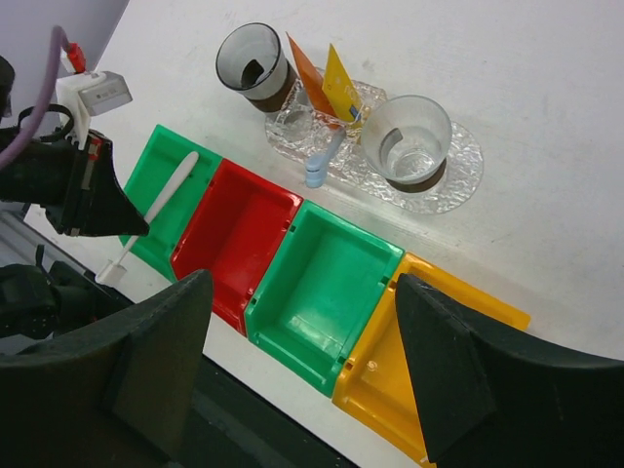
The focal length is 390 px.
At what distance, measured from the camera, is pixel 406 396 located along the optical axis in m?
0.42

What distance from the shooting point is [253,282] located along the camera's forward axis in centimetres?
41.9

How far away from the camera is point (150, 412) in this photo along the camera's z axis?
0.09m

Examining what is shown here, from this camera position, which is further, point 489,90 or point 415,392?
point 489,90

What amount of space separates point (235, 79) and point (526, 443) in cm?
47.6

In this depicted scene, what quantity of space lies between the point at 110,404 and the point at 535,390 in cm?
7.5

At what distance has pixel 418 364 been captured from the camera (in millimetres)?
118

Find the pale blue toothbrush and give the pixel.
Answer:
(325,156)

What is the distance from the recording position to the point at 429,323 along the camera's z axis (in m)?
0.11

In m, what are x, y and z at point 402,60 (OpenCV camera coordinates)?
(0.117, -0.218, 0.485)

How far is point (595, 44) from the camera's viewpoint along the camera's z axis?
412mm

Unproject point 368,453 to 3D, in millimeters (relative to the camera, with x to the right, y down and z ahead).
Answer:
(65, 247, 425)

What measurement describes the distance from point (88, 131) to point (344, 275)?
305 mm

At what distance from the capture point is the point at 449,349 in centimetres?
9.3

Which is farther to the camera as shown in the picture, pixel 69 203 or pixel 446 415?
pixel 69 203

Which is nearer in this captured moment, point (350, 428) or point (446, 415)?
point (446, 415)

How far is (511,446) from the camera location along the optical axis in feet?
0.22

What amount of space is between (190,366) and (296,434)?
0.39 m
